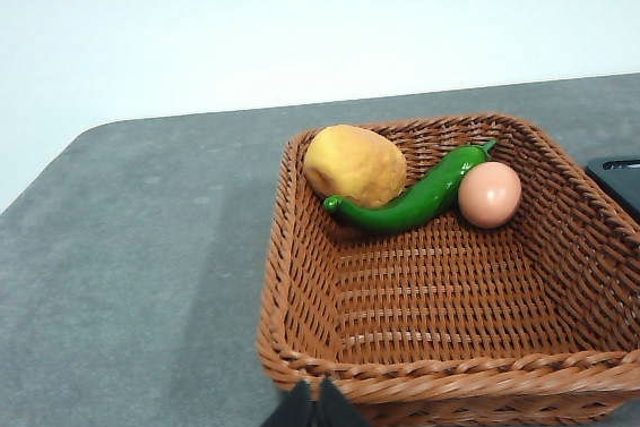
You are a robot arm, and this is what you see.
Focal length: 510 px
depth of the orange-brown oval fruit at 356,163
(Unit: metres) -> 0.346
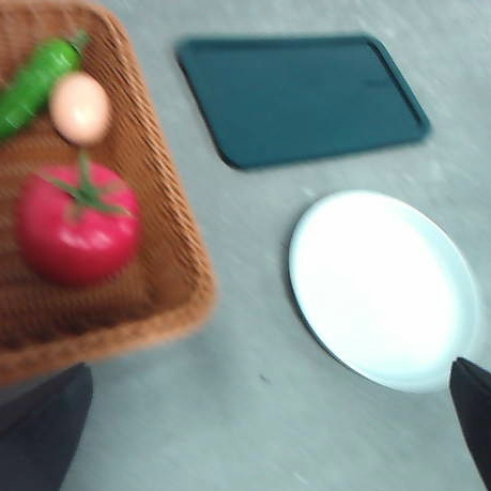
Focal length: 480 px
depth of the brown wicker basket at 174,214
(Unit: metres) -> 0.347
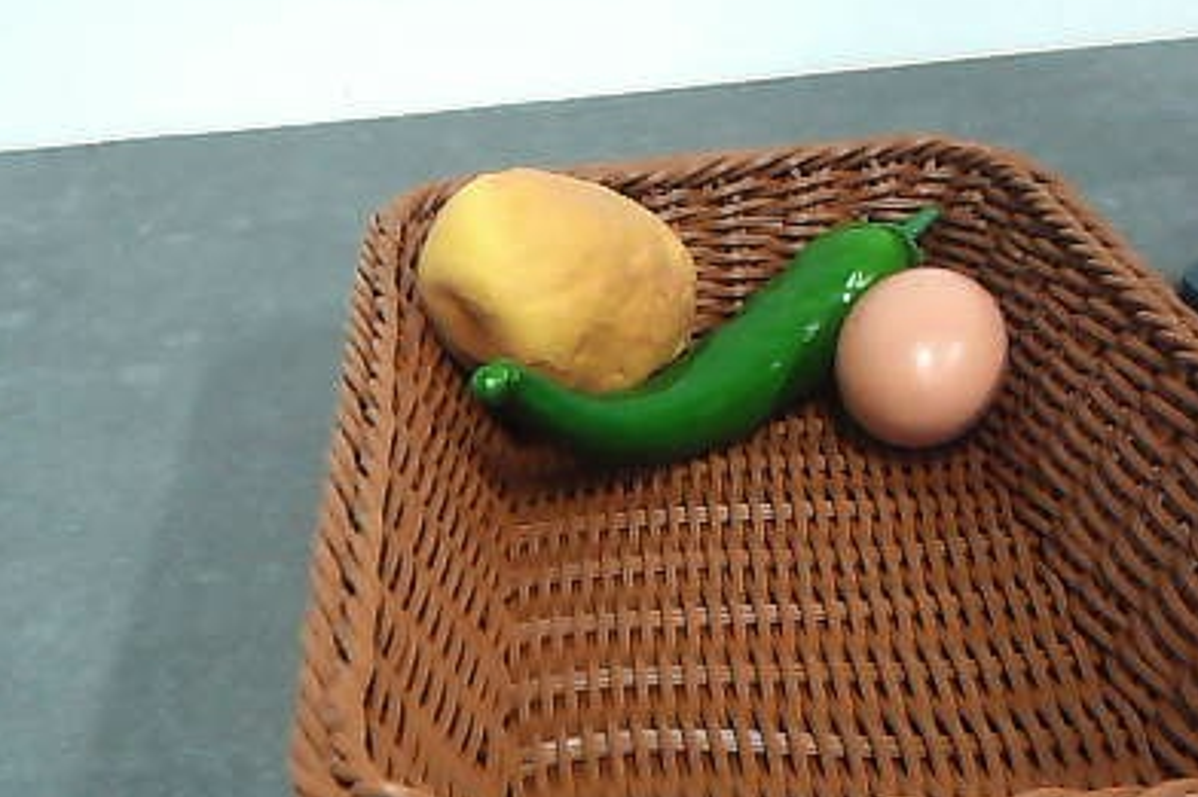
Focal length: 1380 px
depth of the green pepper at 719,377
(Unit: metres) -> 0.370
